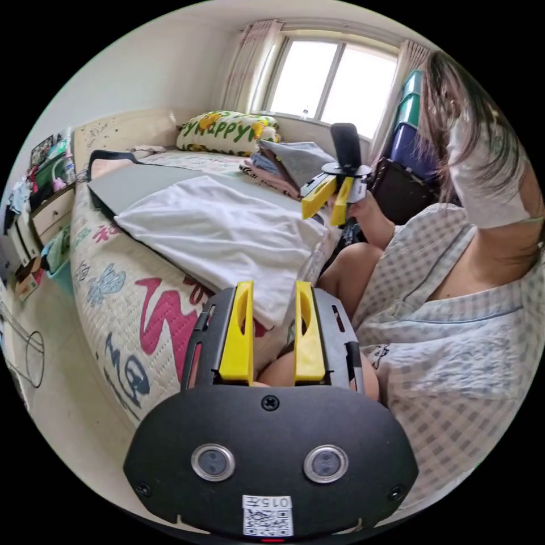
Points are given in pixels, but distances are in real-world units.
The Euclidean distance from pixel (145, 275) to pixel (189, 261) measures 8.0 centimeters.
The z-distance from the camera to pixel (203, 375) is 5.8 centimeters.
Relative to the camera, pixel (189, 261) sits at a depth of 21.5 centimeters.
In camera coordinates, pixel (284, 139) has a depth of 140.6 centimeters.
